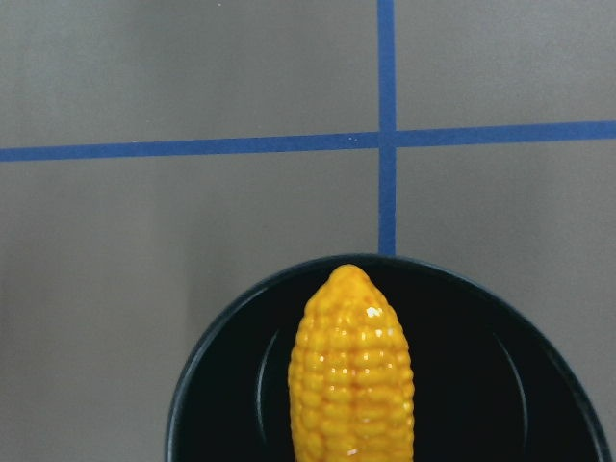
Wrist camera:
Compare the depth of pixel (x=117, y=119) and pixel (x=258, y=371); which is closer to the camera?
pixel (x=258, y=371)
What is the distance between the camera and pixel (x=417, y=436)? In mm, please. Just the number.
248
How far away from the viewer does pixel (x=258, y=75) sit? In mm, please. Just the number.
291
